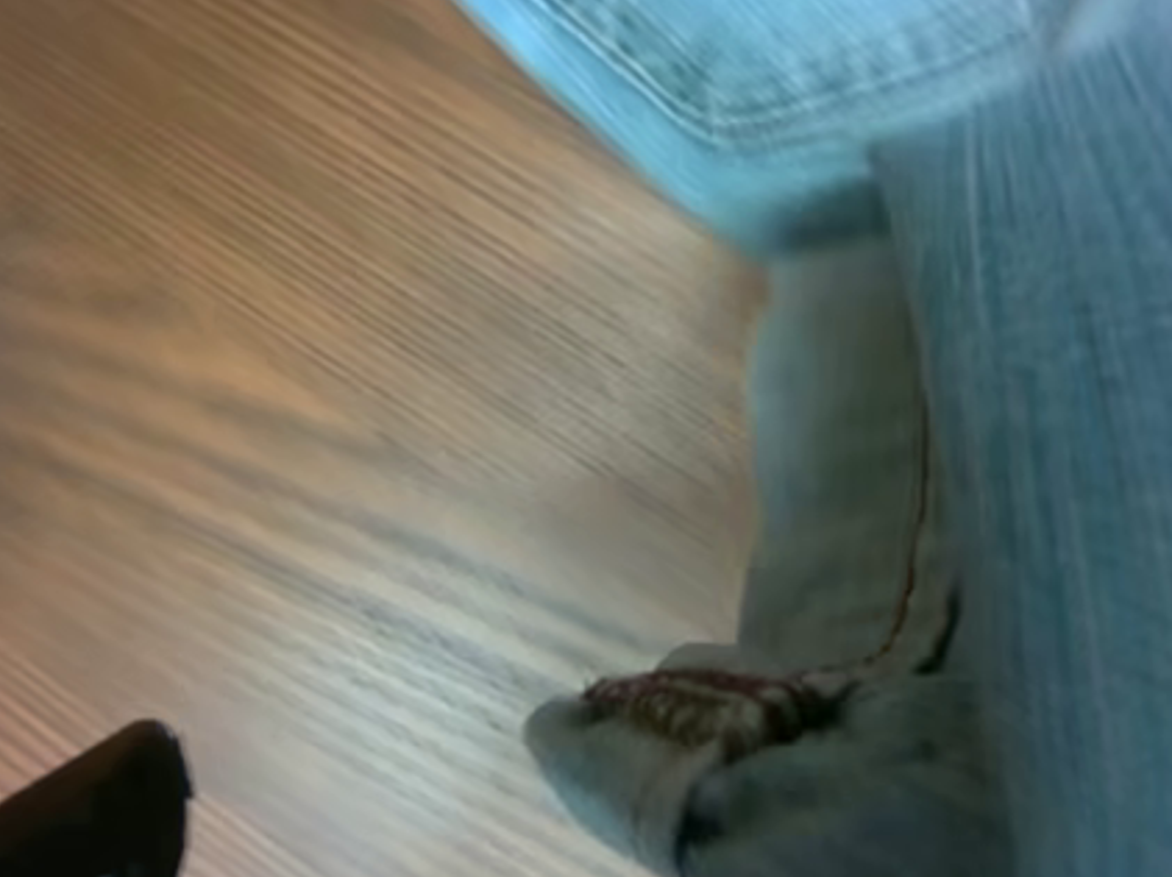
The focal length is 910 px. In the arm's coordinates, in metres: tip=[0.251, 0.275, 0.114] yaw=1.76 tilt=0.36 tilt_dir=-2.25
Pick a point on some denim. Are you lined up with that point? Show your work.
Denim: at (753, 57)
Where the gripper would land: (652, 511)
Gap right in the picture ≈ 0.019 m
Gap up in the picture ≈ 0.098 m
Picture right, in the arm's axes = (cos(yaw), sin(yaw)) = (cos(1.76), sin(1.76)) = (-0.188, 0.982)
Picture up, in the arm's axes = (-sin(yaw), cos(yaw)) = (-0.982, -0.188)
Move = gap right * picture right + gap up * picture up = 0.019 * (-0.188, 0.982) + 0.098 * (-0.982, -0.188) = (-0.100, 0.000) m
Goal = tip + move = (0.251, 0.275) + (-0.100, 0.000) = (0.151, 0.275) m
Distance to move = sqrt((-0.100)^2 + 0.000^2) = 0.100 m
Lined up (within 0.02 m)? 0.100 >= 0.02, so no
